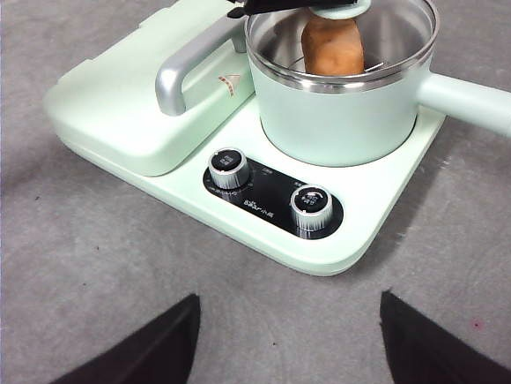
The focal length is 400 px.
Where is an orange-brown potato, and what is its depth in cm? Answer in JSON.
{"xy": [333, 47], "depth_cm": 32.6}
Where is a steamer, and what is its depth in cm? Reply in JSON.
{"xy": [338, 118], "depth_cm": 31.0}
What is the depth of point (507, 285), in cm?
33.6
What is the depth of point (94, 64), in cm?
42.6
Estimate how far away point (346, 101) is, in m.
0.297
